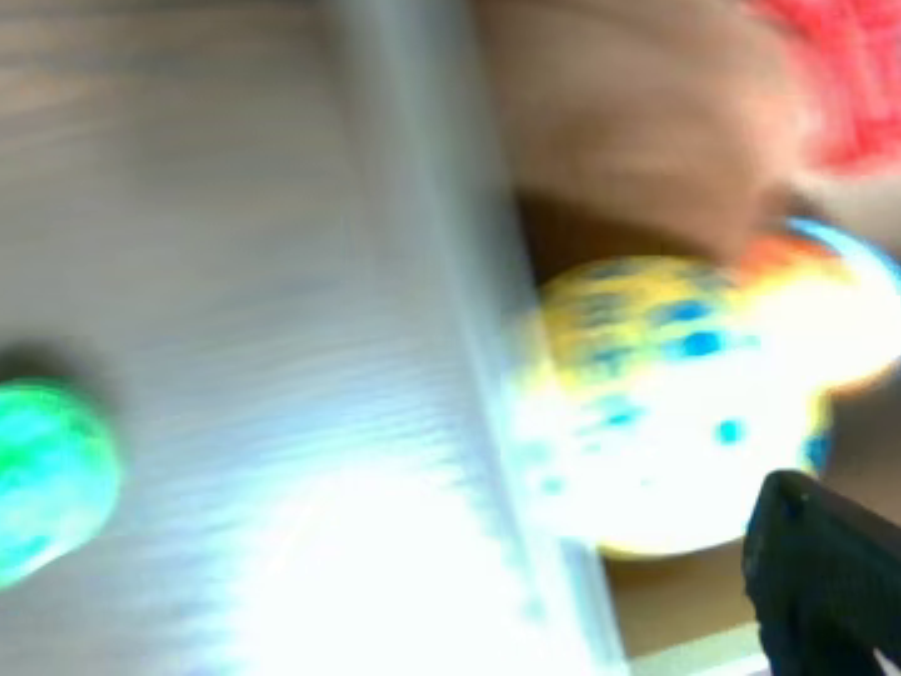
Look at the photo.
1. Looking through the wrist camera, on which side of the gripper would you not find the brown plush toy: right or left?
left
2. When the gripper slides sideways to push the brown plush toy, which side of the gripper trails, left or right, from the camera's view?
left
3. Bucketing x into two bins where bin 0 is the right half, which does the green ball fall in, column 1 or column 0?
column 1
